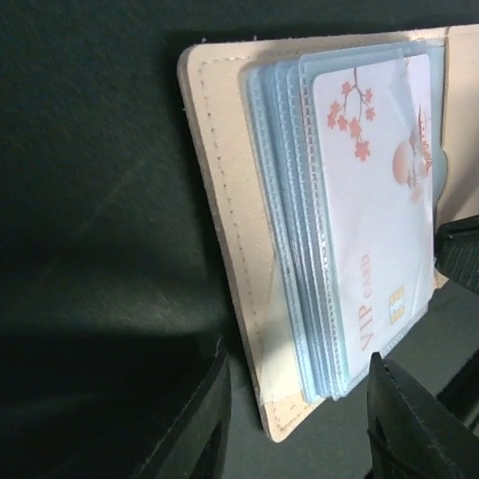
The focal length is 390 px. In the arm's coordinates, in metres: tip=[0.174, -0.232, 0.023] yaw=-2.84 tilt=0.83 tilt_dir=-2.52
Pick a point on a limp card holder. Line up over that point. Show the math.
Limp card holder: at (227, 200)
Spot straight below the gripper: (262, 358)
Offset right in the picture ≈ -0.011 m
Offset up in the picture ≈ 0.043 m
Picture right, in the arm's axes = (cos(yaw), sin(yaw)) = (cos(-2.84), sin(-2.84)) = (-0.955, -0.297)
Picture up, in the arm's axes = (-sin(yaw), cos(yaw)) = (0.297, -0.955)
Move = offset right · picture right + offset up · picture up = -0.011 · (-0.955, -0.297) + 0.043 · (0.297, -0.955) = (0.023, -0.038) m
Target = tip + move = (0.174, -0.232) + (0.023, -0.038) = (0.197, -0.270) m
Distance to move = √(0.023² + (-0.038)²) = 0.044 m
Lined up before the move (within 0.02 m)? 0.044 ≥ 0.02, so no
